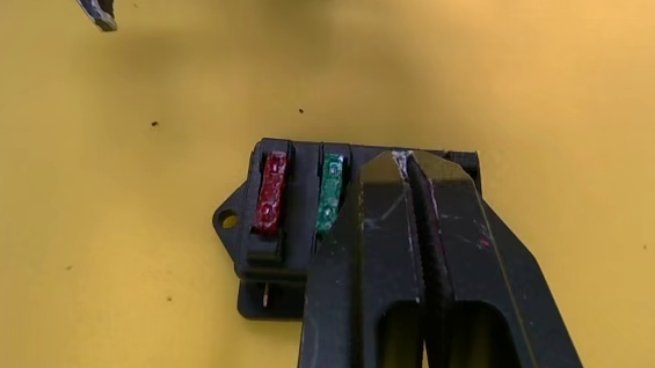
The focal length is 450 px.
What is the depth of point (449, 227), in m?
0.07
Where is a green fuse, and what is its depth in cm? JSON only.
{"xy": [332, 184], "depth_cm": 13.1}
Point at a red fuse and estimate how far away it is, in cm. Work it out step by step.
Pixel: (275, 169)
Opposite edges: (264, 235), (276, 152)
Apparent size = √((276 - 264)² + (235 - 152)²) = 84 px
Physical size ≈ 2.5 cm
Depth = focal length · physical size / apparent size = 450 · 2.5 / 84 = 13.4 cm
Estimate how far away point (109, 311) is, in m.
0.13
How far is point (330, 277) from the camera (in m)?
0.06
